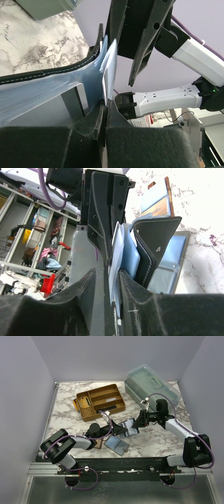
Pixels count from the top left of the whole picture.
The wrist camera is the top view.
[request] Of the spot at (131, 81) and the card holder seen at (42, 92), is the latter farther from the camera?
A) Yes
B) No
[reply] B)
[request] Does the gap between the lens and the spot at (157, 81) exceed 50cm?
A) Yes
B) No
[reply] A)
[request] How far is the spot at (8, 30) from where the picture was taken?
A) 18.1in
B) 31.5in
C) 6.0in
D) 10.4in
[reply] D)
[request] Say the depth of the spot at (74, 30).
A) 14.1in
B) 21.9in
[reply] B)
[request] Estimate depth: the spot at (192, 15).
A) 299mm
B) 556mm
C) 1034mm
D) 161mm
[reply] B)
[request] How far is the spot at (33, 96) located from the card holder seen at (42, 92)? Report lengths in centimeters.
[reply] 0.7cm
